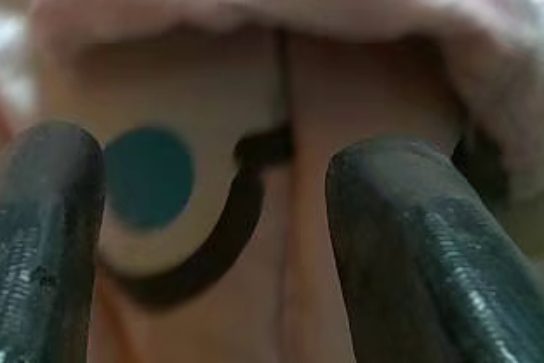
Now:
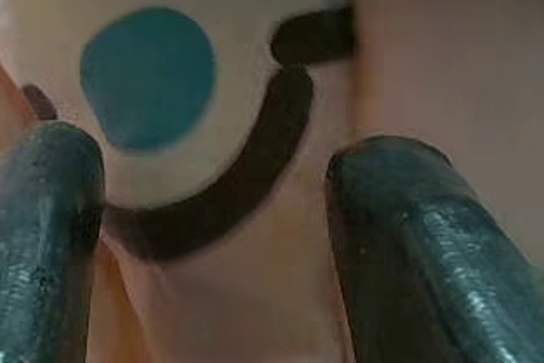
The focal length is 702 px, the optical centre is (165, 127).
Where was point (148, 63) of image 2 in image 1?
[146, 167]
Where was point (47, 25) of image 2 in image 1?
hidden
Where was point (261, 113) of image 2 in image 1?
[227, 204]
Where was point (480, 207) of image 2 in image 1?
on the gripper
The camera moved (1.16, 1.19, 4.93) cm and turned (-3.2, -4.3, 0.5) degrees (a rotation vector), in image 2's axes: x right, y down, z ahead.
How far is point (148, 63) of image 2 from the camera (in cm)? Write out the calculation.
Match in image 1: (146, 167)
Lens distortion: small
Without the rotation = (146, 167) rotated by (3.2, 4.3, -0.5) degrees = (199, 128)
Disparity in y = 128 - 63 = 65 px
Pixels from centre = 128 - 127 = 1 px
Depth = (focal length * move down - pixels from centre * move ahead) / disparity = (702 * 1.19 - 1 * 4.93) / 65 = (835.38 - 4.93) / 65 = 830.45 / 65 = 12.8 cm
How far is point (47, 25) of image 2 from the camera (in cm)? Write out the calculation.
Match in image 1: hidden, so can't triangulate
Estimated depth ≈ 13.2 cm
